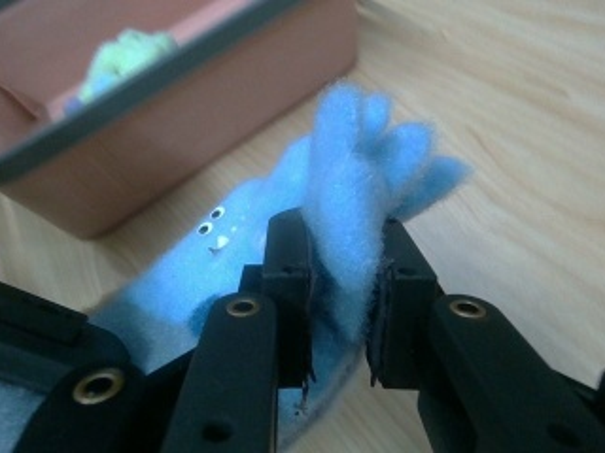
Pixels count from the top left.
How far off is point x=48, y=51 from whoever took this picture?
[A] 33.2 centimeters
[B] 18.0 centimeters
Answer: [A]
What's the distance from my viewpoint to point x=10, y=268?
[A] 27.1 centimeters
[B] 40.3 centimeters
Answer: [A]
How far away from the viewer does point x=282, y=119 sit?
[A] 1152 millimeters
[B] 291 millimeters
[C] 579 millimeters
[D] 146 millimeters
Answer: [B]
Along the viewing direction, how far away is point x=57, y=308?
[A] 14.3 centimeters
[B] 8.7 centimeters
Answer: [B]
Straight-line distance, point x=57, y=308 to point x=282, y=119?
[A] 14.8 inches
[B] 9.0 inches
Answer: [B]
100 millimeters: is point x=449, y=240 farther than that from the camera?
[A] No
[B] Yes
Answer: [B]
